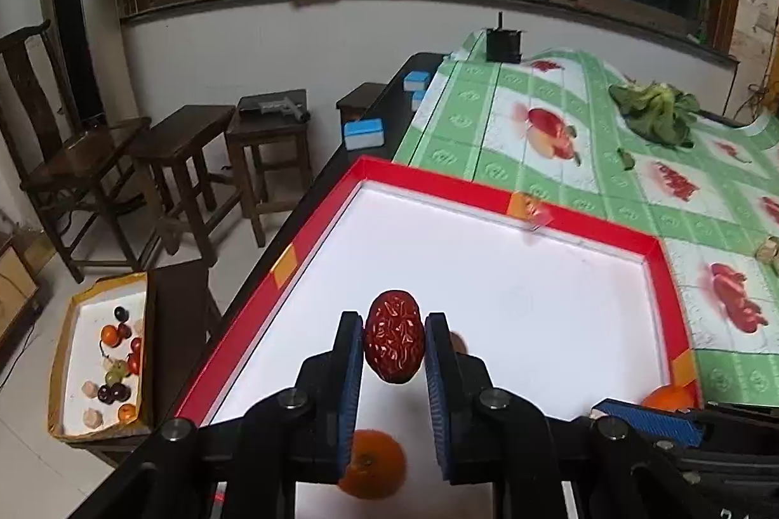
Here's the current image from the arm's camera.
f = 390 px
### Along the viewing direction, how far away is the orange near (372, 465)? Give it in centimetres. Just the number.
13.5

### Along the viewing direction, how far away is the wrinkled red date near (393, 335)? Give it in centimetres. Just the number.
10.6

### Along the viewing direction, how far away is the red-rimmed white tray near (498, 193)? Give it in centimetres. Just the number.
29.0

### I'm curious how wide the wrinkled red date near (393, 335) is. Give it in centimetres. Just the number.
1.8

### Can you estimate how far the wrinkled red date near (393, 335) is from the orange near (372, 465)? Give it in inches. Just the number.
2.9

